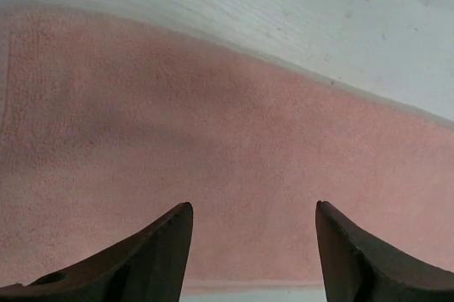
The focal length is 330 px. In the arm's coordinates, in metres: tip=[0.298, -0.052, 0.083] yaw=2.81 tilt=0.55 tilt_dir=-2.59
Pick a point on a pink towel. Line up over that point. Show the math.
Pink towel: pixel (133, 119)
Where the gripper would land: (216, 144)
Error right in the picture ≈ -0.046 m
Error up in the picture ≈ 0.023 m
Picture right, in the arm's axes = (cos(yaw), sin(yaw)) = (cos(2.81), sin(2.81)) = (-0.946, 0.326)
Picture up, in the arm's axes = (-sin(yaw), cos(yaw)) = (-0.326, -0.946)
Move = error right * picture right + error up * picture up = -0.046 * (-0.946, 0.326) + 0.023 * (-0.326, -0.946) = (0.036, -0.037) m
Goal = tip + move = (0.298, -0.052) + (0.036, -0.037) = (0.334, -0.089) m
Distance to move = sqrt(0.036^2 + (-0.037)^2) = 0.052 m
Already lined up (within 0.02 m)? 0.052 >= 0.02, so no
